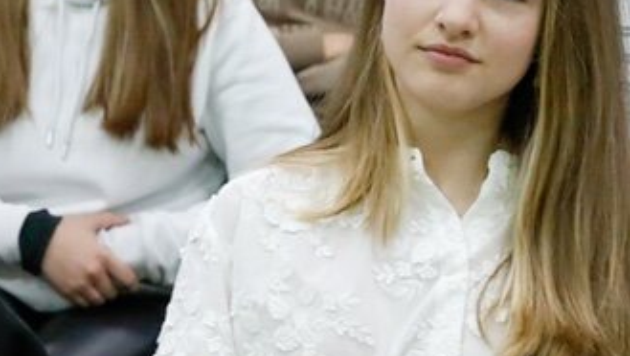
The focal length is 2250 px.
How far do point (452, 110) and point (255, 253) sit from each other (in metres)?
0.24

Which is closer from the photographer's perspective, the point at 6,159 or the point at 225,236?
the point at 225,236

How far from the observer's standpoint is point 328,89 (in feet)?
10.9

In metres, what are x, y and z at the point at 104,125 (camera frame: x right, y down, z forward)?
(-0.28, -0.07, 3.02)

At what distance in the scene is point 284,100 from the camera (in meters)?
3.06

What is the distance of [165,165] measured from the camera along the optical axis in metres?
3.05

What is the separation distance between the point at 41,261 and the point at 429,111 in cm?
93

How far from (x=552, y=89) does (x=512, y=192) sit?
0.11 metres

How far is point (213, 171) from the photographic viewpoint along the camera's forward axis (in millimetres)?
3114

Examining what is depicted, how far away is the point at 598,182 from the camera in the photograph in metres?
2.12

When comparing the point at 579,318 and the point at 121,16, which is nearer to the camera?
the point at 579,318

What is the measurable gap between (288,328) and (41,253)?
95cm

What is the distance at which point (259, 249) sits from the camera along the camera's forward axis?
2.10 metres

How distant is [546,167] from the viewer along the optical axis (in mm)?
2123

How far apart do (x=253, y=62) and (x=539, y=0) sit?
3.16 feet

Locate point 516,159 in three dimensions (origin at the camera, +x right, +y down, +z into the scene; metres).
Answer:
(0.20, -0.02, 2.18)

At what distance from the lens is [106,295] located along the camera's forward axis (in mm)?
2952

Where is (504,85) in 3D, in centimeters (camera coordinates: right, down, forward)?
(18, -9, 215)

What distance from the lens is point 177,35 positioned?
3053 mm

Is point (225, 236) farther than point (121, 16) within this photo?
No

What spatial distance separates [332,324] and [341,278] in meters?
0.04
